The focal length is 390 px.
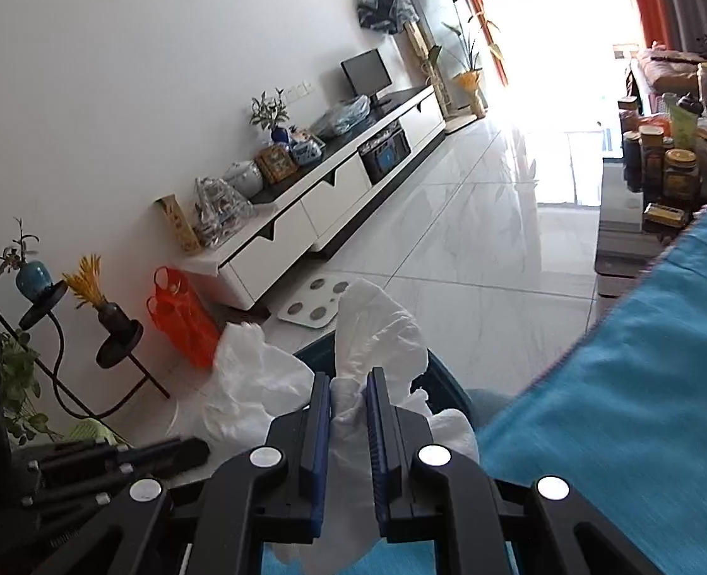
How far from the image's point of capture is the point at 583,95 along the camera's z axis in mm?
2544

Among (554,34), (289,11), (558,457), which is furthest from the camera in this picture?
(554,34)

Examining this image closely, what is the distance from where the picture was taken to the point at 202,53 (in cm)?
171.5

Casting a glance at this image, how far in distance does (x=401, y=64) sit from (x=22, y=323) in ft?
10.38

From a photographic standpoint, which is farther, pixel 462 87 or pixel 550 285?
pixel 462 87

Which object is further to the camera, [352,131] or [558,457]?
[352,131]

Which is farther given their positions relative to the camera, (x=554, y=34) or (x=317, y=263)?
(x=554, y=34)

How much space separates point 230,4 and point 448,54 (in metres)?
1.83

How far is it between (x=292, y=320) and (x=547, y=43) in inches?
130.78

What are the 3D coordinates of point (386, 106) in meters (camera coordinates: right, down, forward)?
(0.228, -1.249, 2.479)

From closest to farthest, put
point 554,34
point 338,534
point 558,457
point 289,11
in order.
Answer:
point 338,534 < point 558,457 < point 289,11 < point 554,34

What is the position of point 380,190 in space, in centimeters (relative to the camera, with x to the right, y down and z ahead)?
(16.1, -57.8, 227.3)

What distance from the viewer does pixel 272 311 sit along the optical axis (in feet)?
6.00

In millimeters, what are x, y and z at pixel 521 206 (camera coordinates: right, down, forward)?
(819, -395, 1748)

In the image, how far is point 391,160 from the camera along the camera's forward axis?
7.566ft

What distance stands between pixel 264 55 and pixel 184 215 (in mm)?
1125

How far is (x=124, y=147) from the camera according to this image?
1517 mm

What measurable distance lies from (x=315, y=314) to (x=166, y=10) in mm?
1809

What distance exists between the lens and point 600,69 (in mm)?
2548

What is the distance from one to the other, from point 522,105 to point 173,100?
270.0 centimetres

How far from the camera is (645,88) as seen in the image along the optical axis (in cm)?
151.6

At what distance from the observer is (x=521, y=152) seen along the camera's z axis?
2.19 metres

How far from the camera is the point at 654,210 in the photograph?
0.69 m
